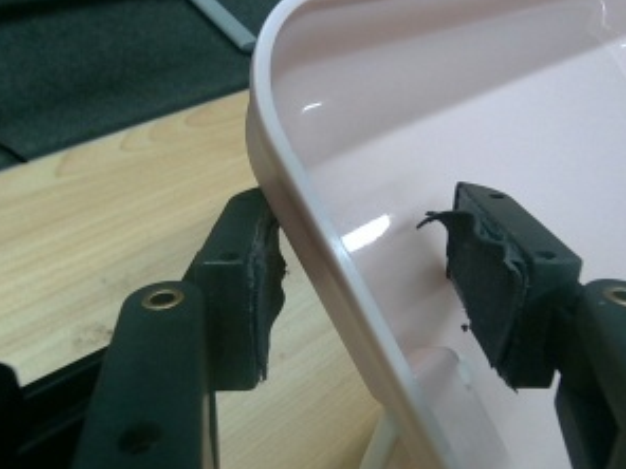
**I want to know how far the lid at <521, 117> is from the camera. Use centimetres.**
roughly 17.2 centimetres

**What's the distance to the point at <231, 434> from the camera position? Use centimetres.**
roughly 21.1 centimetres

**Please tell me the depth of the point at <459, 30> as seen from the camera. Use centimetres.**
roughly 16.4 centimetres

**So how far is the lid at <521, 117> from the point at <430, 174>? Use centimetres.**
roughly 5.2 centimetres

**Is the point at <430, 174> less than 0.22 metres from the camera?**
yes

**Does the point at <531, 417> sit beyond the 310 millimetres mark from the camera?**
no

